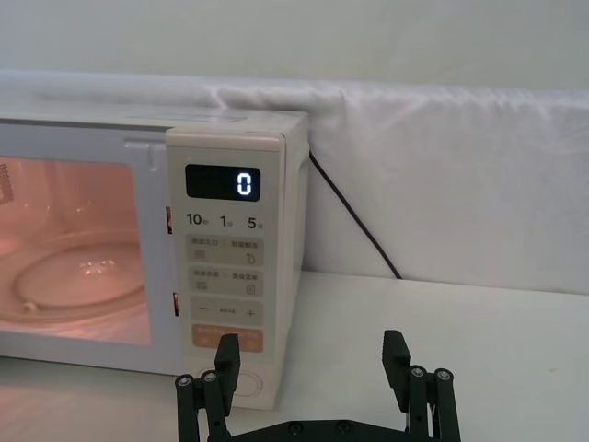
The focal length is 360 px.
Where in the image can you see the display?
(223, 182)

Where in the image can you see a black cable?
[358, 221]

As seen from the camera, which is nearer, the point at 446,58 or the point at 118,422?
the point at 118,422

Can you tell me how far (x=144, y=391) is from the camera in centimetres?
35.8

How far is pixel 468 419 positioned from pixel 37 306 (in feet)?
1.522

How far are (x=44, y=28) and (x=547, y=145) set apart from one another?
82.9 cm

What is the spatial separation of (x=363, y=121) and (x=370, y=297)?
26.1cm

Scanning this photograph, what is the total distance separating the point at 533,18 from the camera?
54.2 centimetres

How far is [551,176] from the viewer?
1.696 feet

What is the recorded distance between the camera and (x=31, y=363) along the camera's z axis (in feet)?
1.259

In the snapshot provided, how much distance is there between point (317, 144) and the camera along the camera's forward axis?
0.539m

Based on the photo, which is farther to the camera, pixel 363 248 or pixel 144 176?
pixel 363 248

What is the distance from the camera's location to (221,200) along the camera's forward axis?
0.260 meters

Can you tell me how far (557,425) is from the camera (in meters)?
0.346

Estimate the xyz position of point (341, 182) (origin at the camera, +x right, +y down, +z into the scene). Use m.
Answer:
(0.074, -0.062, 0.557)

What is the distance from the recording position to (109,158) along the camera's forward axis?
0.257 meters

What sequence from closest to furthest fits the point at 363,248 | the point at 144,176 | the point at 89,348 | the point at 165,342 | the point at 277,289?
the point at 144,176
the point at 277,289
the point at 165,342
the point at 89,348
the point at 363,248

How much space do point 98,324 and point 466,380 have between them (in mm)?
398

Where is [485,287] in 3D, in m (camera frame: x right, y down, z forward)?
(0.314, 0.105, 0.591)
